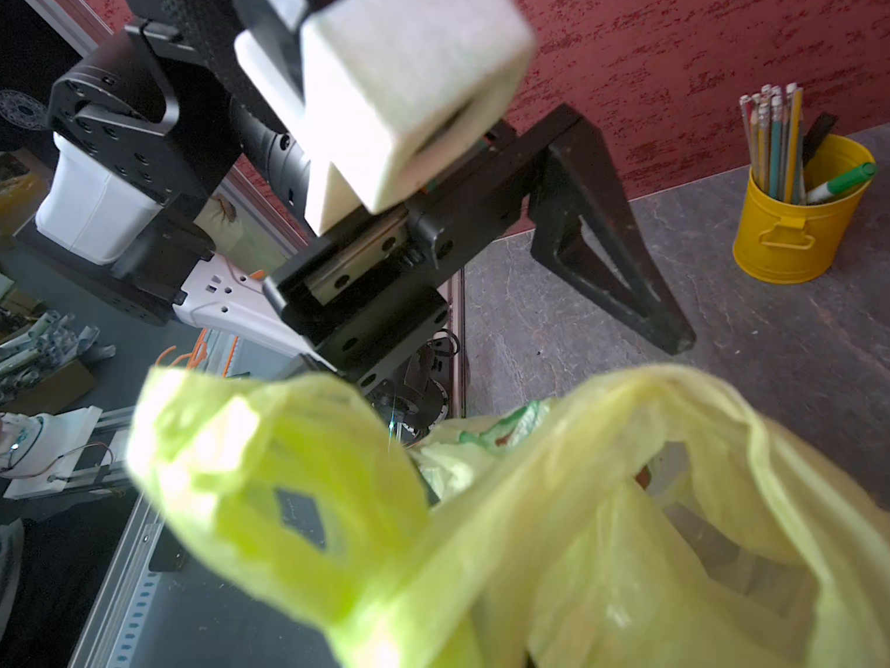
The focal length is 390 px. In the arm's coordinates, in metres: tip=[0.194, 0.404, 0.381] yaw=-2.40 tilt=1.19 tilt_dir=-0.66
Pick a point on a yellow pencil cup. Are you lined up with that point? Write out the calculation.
Yellow pencil cup: pixel (797, 214)
Going straight down, the gripper lands at: (598, 627)
Error right in the image: about 0.254 m
Error up in the image: about 0.280 m
Image right, in the arm's axes = (cos(yaw), sin(yaw)) = (cos(-2.40), sin(-2.40)) = (-0.737, -0.675)
Image up, in the arm's axes = (-sin(yaw), cos(yaw)) = (0.675, -0.737)
Move = error right * image right + error up * image up = 0.254 * (-0.737, -0.675) + 0.280 * (0.675, -0.737) = (0.002, -0.378) m
Target = tip + move = (0.194, 0.404) + (0.002, -0.378) = (0.196, 0.026) m
Length of the move = sqrt(0.002^2 + (-0.378)^2) = 0.378 m
Lined up (within 0.02 m)? 0.378 >= 0.02, so no
